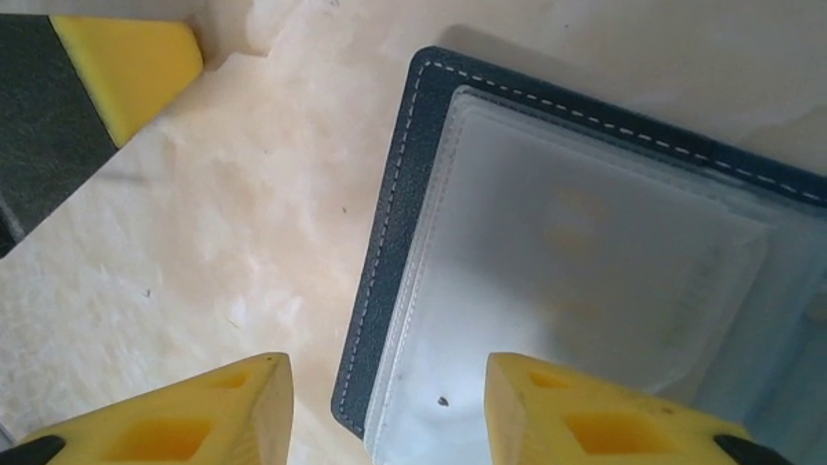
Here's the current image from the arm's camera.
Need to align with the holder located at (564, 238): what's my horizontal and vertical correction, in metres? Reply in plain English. You point straight at the holder located at (564, 238) after moving 0.031 m right and 0.020 m up.
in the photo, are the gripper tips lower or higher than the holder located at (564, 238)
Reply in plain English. In the photo, the gripper tips appear lower than the holder located at (564, 238).
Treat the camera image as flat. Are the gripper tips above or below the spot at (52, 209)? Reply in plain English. The gripper tips appear below the spot at (52, 209) in the camera image.
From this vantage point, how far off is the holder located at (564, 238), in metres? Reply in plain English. In camera coordinates, the holder located at (564, 238) has a depth of 0.096 m.
